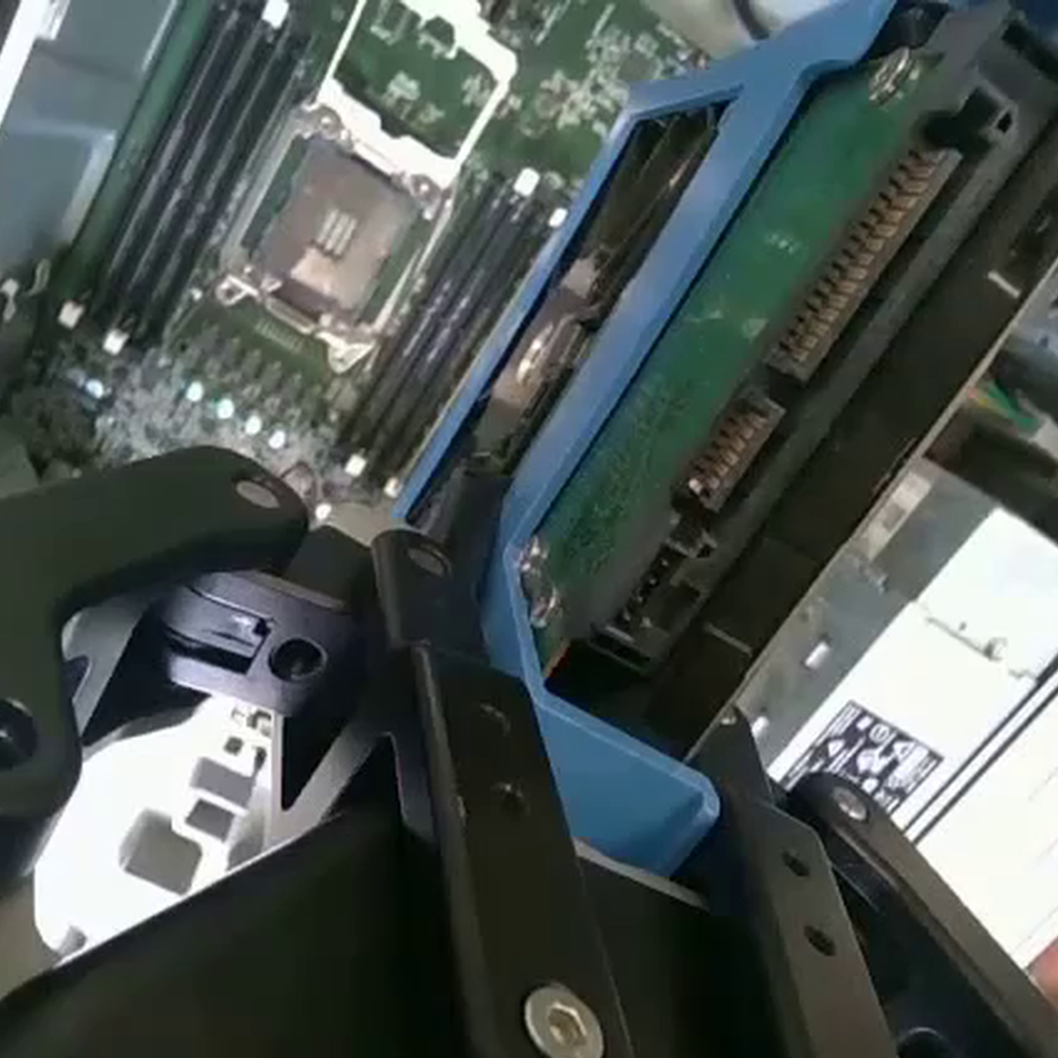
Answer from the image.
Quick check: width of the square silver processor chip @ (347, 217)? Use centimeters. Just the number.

4.8

